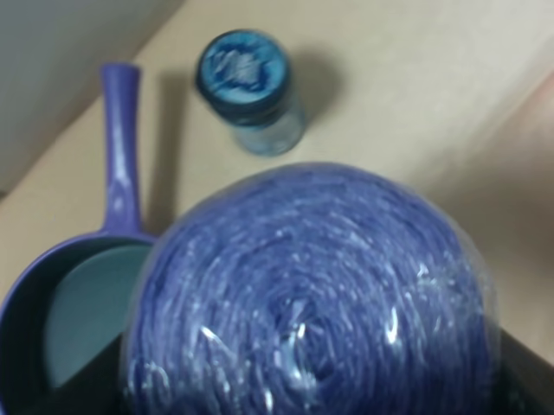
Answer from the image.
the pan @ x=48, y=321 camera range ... 33.9 centimeters.
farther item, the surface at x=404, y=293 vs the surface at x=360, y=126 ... The surface at x=360, y=126.
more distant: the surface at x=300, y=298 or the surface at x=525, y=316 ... The surface at x=525, y=316.
